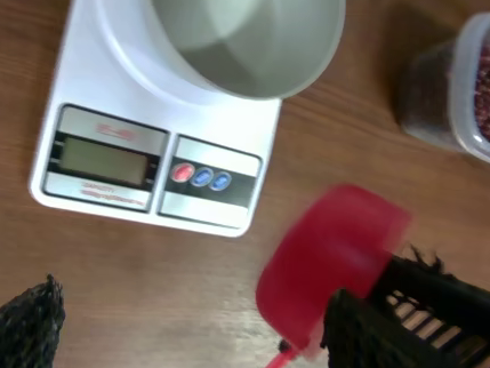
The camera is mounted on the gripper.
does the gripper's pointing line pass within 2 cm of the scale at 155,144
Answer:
No.
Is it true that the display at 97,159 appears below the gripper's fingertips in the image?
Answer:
No.
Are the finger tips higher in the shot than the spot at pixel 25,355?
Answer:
Yes.
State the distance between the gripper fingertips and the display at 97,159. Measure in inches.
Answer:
I'd put it at 6.0 in.
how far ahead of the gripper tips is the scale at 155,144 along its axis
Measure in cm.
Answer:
15.4 cm along the approach axis.
